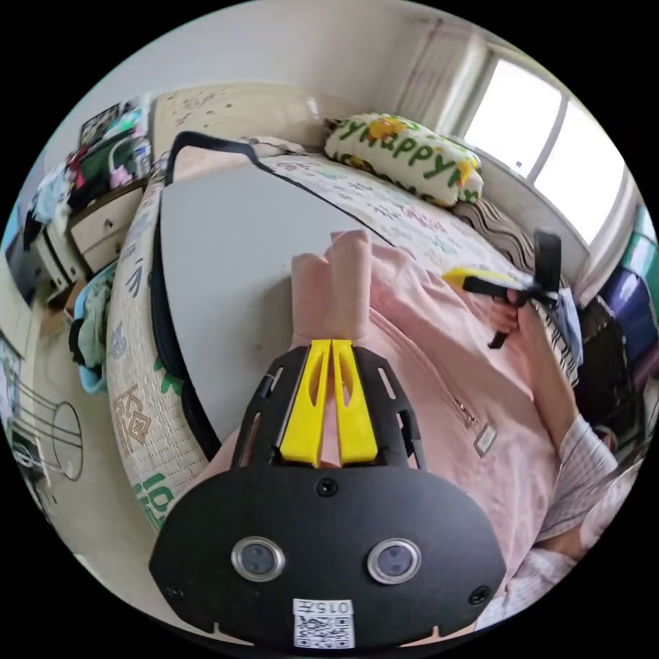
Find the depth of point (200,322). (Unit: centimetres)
23.0 cm.
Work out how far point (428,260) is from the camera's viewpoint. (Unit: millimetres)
478 mm.
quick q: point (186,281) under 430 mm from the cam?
Yep.
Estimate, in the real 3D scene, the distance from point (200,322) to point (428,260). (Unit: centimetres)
55.2 cm.
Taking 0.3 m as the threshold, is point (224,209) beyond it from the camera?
Yep.
